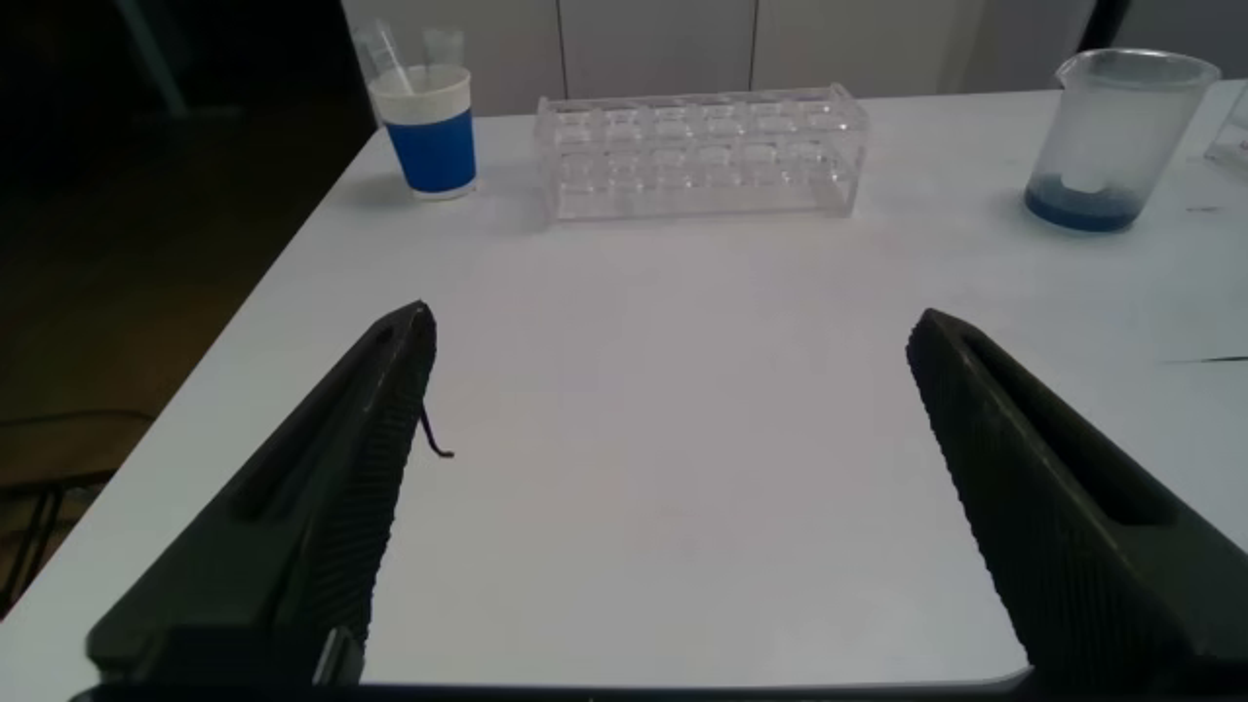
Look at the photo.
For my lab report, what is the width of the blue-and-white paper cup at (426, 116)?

6.2 centimeters

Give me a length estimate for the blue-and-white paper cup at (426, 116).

10.4 centimeters

